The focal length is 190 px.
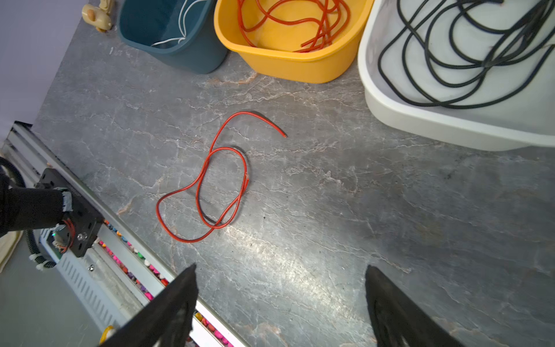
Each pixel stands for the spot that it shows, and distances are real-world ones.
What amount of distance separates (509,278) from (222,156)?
30.1cm

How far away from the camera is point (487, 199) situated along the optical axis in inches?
6.64

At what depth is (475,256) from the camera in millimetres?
166

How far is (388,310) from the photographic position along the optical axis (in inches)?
2.80

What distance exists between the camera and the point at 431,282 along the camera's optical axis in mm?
172

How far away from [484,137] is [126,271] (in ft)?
1.45

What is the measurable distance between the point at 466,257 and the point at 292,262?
15.6cm

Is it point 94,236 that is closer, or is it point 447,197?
point 447,197

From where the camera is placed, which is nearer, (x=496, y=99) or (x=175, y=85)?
(x=496, y=99)

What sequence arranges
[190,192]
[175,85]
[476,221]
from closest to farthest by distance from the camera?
[476,221], [190,192], [175,85]

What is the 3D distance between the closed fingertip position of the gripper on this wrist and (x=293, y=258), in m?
0.13

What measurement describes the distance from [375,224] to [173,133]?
0.976 feet

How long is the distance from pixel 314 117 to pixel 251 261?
0.17m

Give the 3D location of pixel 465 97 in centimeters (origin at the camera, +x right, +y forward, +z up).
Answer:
(16.9, 17.8, 6.0)

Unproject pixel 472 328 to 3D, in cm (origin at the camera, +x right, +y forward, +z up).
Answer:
(15.8, 16.0, -12.5)

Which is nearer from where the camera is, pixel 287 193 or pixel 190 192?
pixel 287 193

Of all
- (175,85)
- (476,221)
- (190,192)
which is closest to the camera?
(476,221)

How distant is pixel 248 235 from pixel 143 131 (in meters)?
0.25

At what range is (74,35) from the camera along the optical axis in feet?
1.47

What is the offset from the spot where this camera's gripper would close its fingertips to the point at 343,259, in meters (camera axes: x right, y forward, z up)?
(0.065, 0.103, -0.038)

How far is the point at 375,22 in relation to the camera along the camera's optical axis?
0.524 feet

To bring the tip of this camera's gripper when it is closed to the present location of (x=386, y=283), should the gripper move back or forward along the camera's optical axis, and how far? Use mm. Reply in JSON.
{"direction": "back", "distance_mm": 18}

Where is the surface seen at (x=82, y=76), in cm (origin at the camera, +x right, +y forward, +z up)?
(-41.9, 40.9, 17.9)

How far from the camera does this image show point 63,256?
0.34m

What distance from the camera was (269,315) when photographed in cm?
21.3

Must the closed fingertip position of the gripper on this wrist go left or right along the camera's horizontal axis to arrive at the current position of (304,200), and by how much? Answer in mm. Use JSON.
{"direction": "right", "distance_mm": 28}

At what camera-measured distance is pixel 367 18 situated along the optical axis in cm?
16.0
